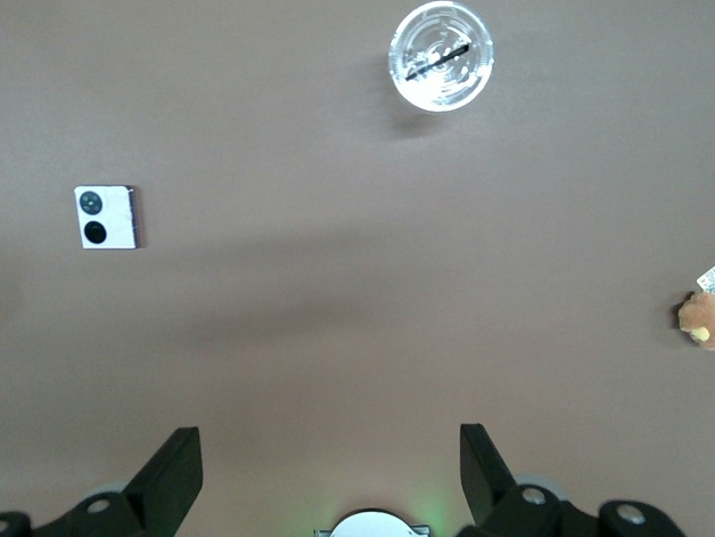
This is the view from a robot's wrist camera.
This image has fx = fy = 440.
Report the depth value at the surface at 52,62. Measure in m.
0.57 m.
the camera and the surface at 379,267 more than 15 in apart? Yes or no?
Yes.
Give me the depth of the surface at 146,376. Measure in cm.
66 cm.
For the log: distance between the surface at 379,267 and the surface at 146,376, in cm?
39 cm.
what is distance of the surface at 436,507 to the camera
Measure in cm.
69 cm.
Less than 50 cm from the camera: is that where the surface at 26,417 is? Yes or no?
No.
